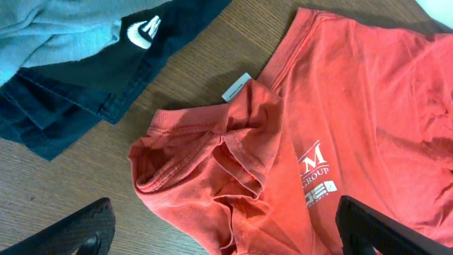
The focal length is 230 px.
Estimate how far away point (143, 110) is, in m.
0.196
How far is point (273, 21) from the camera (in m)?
0.217
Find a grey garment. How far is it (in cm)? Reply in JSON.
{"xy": [55, 31], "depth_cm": 11.4}
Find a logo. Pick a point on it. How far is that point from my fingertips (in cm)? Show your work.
Where the fingertips would meet: pixel (224, 209), depth: about 9.5 cm
Logo: pixel (150, 28), depth: about 15.0 cm
Forward = object depth - fingertip depth = 15.0 - 9.5 = 5.5 cm
Right of the fingertips: about -4.9 cm
Down from the fingertips: about -9.9 cm
Total distance = sqrt(forward^2 + right^2 + down^2) = sqrt(5.5^2 + (-4.9)^2 + (-9.9)^2) = 12.3 cm
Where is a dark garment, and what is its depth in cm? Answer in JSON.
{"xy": [52, 109], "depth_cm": 15.6}
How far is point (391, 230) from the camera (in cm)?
6.6
